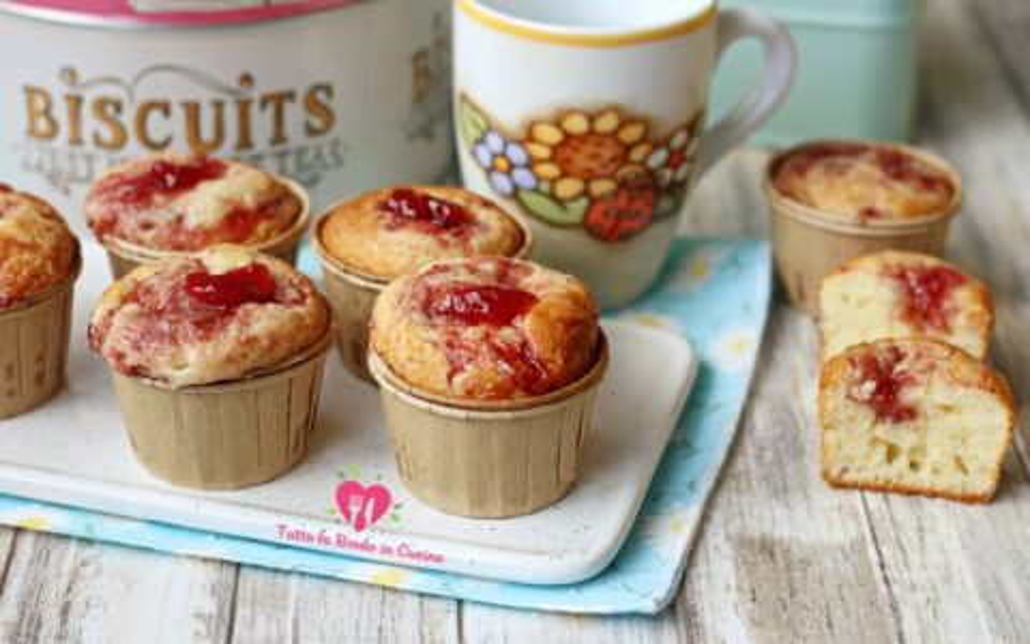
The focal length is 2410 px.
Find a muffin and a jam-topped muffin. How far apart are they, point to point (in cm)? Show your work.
Muffin: at (488, 383), depth ≈ 65.5 cm
Jam-topped muffin: at (207, 316), depth ≈ 66.9 cm
Gap in the image plane ≈ 8.0 cm
Depth gap = 66.9 - 65.5 = 1.4 cm
Total distance = √(gap in the image plane² + depth gap²) = √(8.0² + 1.4²) = 8.1 cm
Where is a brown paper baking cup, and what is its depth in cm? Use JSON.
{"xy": [488, 445], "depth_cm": 66.5}
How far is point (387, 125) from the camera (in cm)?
84.1
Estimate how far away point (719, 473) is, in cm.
71.5
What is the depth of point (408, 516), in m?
0.678
